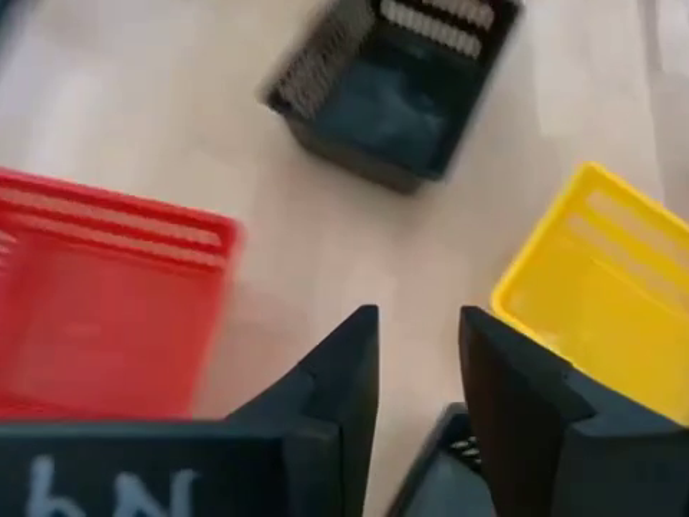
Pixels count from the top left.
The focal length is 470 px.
**Question:** If you ran np.fliplr on the photo, which side would the yellow basket at [663, 316] appear on, left or right?
**Answer:** left

**Question:** Would swinging the camera right bring the yellow basket at [663, 316] closer to the middle of the image?
**Answer:** yes

